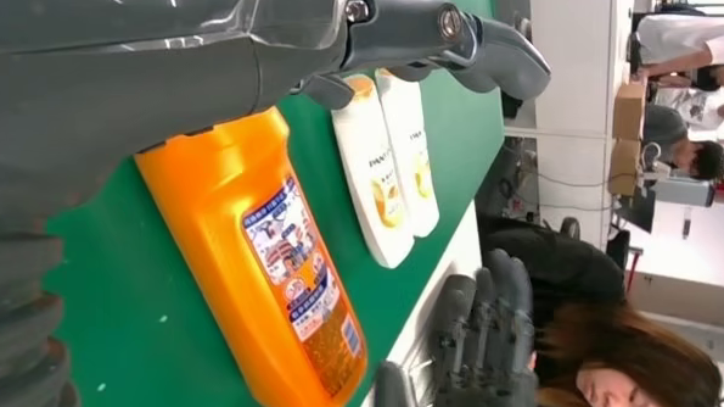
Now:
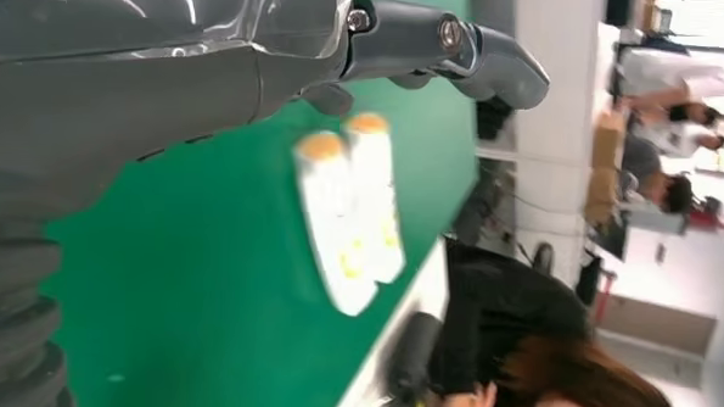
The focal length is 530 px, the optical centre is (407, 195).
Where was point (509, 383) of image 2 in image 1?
[548, 352]
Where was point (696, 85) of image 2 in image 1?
[719, 47]
